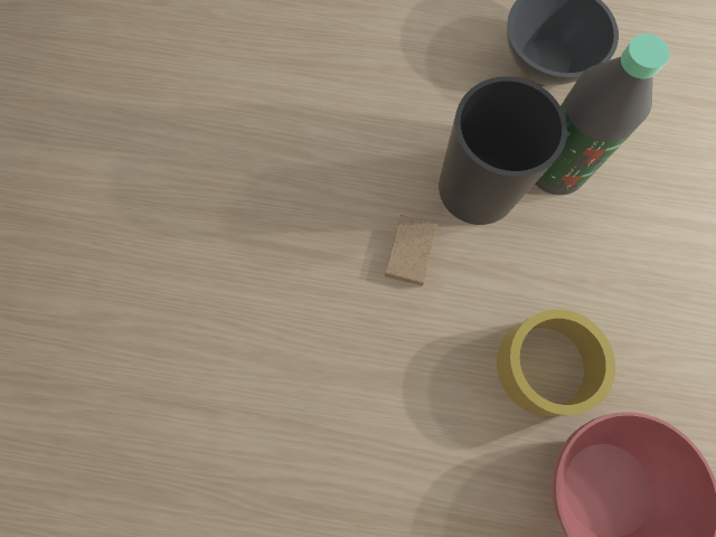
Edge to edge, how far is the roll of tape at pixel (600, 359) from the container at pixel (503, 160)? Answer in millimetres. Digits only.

104

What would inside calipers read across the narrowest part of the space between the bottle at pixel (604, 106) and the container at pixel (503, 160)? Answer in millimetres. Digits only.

10

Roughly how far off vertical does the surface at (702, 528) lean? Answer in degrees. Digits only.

12

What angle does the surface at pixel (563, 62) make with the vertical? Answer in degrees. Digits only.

90

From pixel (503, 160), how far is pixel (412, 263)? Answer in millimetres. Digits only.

152

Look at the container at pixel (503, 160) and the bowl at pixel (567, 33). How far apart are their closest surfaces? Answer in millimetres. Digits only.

74

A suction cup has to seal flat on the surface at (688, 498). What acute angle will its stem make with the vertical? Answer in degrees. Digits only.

65

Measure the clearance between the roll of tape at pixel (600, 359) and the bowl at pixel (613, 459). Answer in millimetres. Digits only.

8

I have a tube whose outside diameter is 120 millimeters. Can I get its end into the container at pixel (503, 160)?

No.

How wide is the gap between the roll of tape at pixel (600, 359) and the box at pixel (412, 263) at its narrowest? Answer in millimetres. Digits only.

94

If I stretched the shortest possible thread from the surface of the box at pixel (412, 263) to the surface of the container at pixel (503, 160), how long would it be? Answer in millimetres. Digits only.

23

